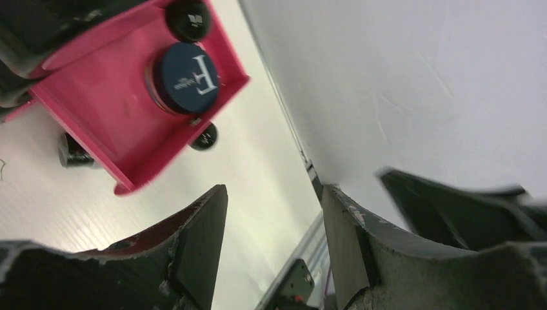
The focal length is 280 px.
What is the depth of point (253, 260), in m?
0.406
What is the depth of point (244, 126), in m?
0.423
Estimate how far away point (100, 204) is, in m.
0.262
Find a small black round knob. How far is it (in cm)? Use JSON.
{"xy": [187, 12], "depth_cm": 17.3}
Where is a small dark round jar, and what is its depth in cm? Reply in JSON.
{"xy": [183, 82], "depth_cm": 24.2}
